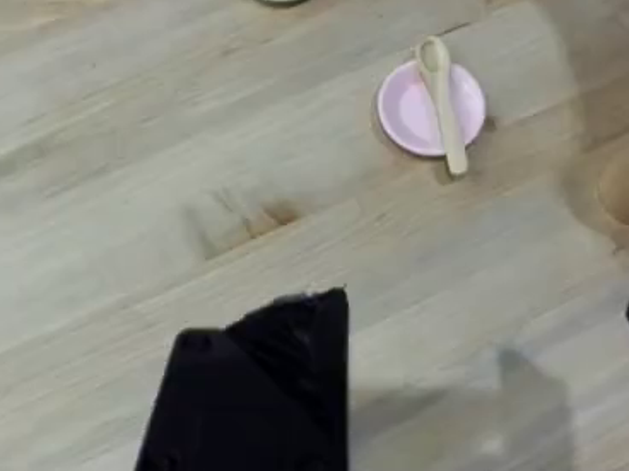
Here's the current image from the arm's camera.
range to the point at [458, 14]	49.6 centimeters
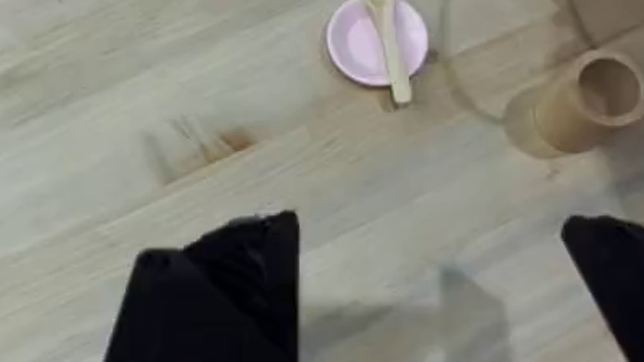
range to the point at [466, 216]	44.2 centimeters
